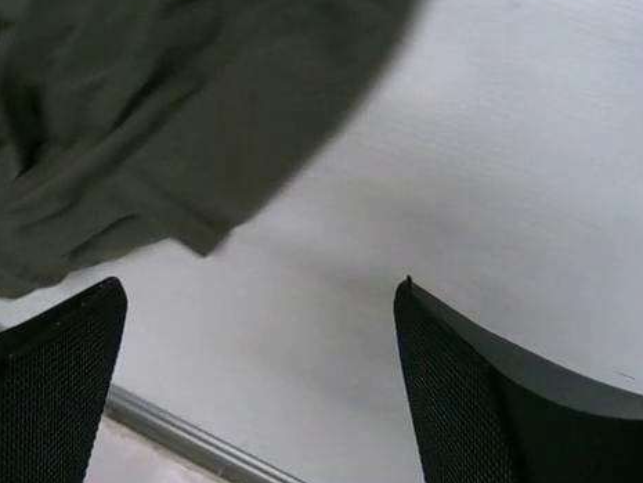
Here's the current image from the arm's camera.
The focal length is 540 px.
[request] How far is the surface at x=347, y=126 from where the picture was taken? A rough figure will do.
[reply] 10 inches
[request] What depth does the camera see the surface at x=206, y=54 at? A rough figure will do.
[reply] 10 inches
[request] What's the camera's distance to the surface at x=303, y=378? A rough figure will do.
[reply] 13 inches
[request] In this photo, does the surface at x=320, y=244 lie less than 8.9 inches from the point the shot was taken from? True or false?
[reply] false
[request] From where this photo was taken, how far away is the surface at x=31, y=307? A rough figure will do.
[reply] 14 inches
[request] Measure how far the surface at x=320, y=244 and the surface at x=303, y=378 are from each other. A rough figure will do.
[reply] 3 inches
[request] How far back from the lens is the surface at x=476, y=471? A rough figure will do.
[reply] 4 inches
